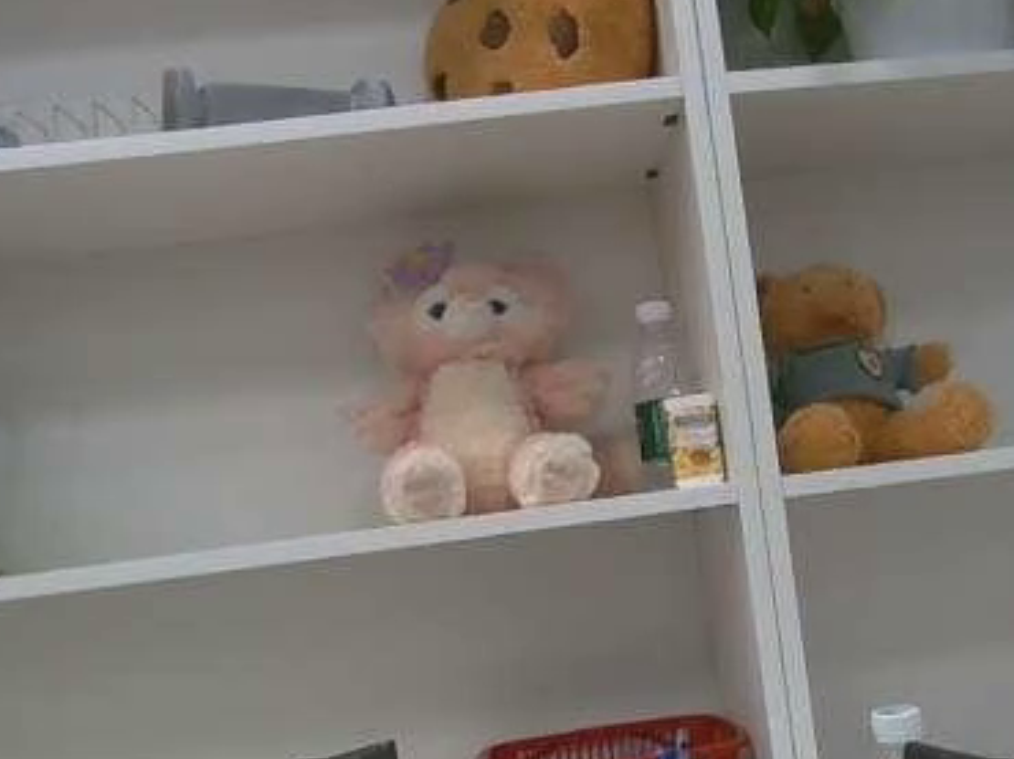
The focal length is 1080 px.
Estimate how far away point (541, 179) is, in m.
1.061
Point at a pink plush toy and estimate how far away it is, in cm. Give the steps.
Pixel: (478, 439)
Edges: (401, 381), (600, 399)
Size in the image = √((600 - 401)² + (399 - 381)²) = 200 px
True size ≈ 18.9 cm
Depth = focal length · true size / size in the image = 1080 · 18.9 / 200 = 102.1 cm
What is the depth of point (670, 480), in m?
0.991
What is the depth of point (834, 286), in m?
1.040
